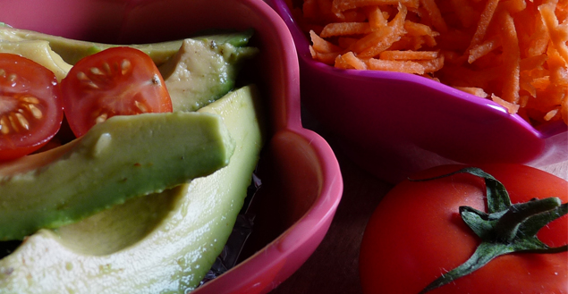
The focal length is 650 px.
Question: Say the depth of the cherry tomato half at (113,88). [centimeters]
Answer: 16.6 cm

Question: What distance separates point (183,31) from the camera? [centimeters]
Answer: 21.0 cm

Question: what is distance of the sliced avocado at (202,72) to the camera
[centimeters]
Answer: 17.7 cm

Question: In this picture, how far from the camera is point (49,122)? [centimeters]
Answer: 16.3 cm

